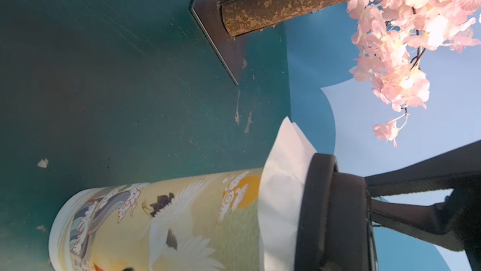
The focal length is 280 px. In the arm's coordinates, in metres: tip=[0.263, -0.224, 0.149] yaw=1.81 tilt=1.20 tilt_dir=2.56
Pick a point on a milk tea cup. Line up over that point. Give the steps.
Milk tea cup: pixel (179, 229)
Spot straight below the gripper: (8, 223)
Offset right in the image ≈ 0.018 m
Offset up in the image ≈ 0.003 m
Image right, in the arm's axes = (cos(yaw), sin(yaw)) = (cos(1.81), sin(1.81)) = (-0.237, 0.972)
Image up, in the arm's axes = (-sin(yaw), cos(yaw)) = (-0.972, -0.237)
Move = offset right · image right + offset up · image up = 0.018 · (-0.237, 0.972) + 0.003 · (-0.972, -0.237) = (-0.007, 0.017) m
New position = tip + move = (0.263, -0.224) + (-0.007, 0.017) = (0.256, -0.207) m
Length of the move = √((-0.007)² + 0.017²) = 0.018 m
Already lined up (within 0.02 m)? 0.018 < 0.02, so yes
